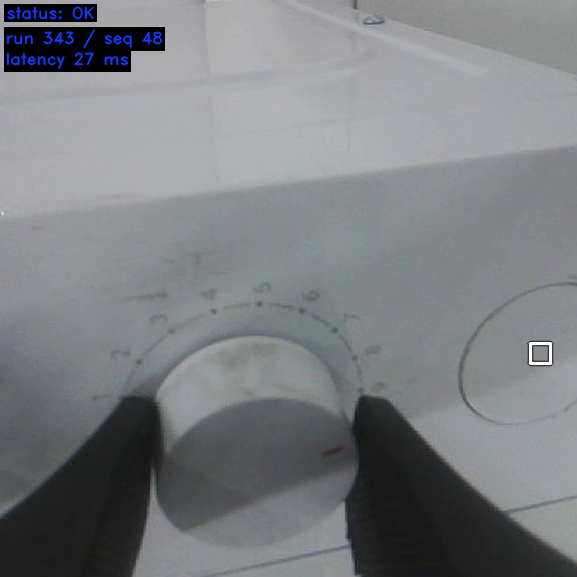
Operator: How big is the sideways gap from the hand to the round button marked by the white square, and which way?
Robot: Something like 59mm right.
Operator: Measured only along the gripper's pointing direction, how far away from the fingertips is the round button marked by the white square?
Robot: Around 16mm to go.
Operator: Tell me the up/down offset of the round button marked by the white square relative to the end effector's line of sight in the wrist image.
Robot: A correction of 12mm up.
